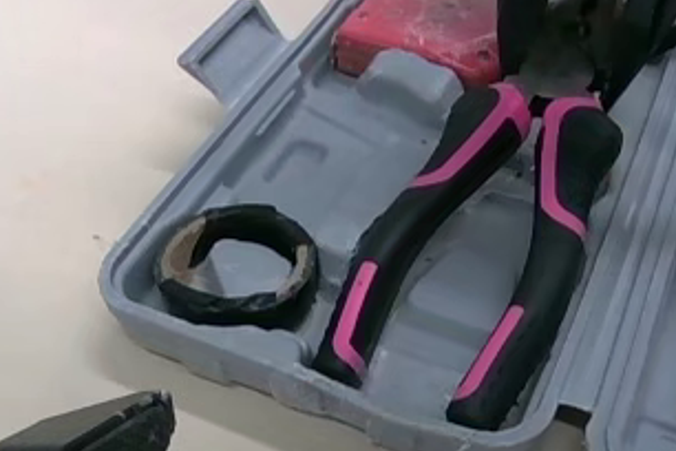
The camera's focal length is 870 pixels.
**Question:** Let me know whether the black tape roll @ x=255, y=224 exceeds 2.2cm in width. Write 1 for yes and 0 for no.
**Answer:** 1

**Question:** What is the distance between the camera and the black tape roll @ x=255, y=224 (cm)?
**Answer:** Estimated at 24cm.

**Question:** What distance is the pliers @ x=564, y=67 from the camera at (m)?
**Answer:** It's 0.25m away.

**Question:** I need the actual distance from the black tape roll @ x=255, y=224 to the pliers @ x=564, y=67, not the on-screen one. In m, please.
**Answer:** ~0.10m

